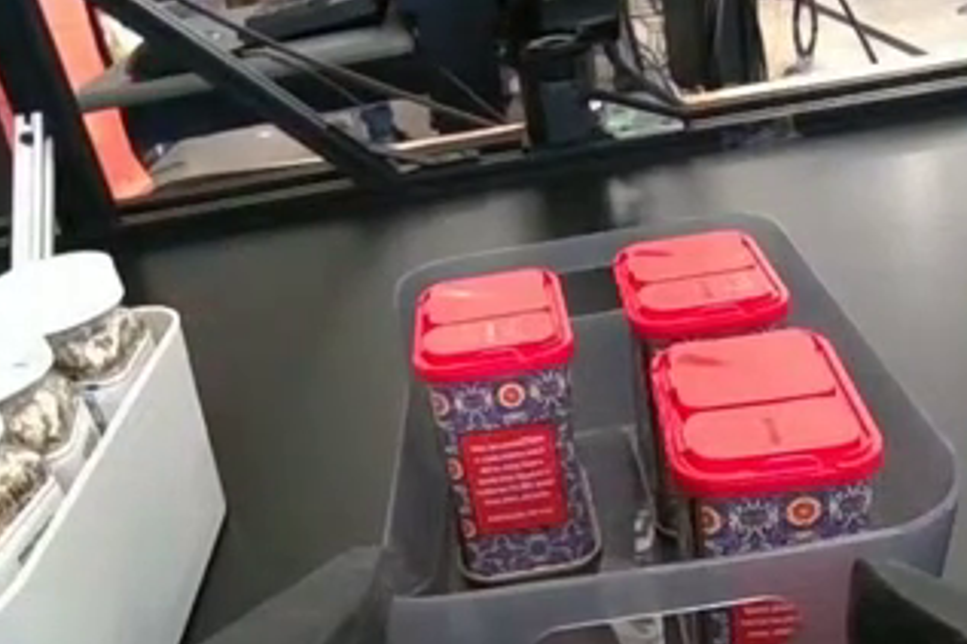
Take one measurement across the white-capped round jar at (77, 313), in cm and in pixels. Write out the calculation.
Physical span ≈ 5.2 cm
Endpoints: (23, 265), (135, 365)
Apparent span = √((135 - 23)² + (365 - 265)²) = 150 px
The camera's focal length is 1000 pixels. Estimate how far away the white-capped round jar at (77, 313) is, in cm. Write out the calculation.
Depth = focal length × physical span / apparent span = 1000 × 5.2 / 150 = 34.7 cm
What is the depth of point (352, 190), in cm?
77.8
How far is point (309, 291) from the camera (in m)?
0.624
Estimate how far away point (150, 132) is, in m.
1.022
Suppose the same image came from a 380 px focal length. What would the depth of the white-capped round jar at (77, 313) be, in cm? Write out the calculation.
Depth = focal length × physical span / apparent span = 380 × 5.2 / 150 = 13.2 cm
